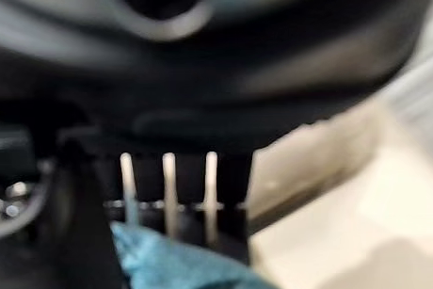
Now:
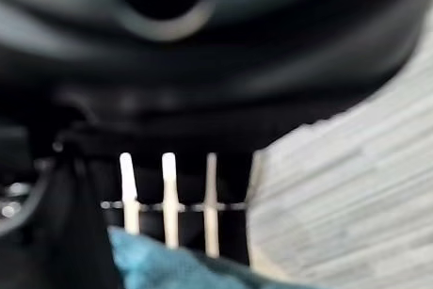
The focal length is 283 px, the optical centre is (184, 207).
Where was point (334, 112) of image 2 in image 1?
on the gripper
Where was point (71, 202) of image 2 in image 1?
on the gripper
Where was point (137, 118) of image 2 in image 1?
on the gripper
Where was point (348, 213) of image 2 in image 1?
hidden
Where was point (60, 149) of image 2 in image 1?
on the gripper
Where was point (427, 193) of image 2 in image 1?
out of view
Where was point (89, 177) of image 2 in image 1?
on the gripper
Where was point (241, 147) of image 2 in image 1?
on the gripper
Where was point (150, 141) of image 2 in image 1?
on the gripper
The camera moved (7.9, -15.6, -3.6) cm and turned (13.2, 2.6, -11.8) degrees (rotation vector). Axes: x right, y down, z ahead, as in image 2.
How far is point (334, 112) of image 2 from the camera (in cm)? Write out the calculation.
Match in image 1: it moves with the camera, so can't triangulate
Estimated depth ≈ 6.5 cm
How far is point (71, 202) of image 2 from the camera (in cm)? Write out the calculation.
Match in image 1: it moves with the camera, so can't triangulate
Estimated depth ≈ 6.5 cm
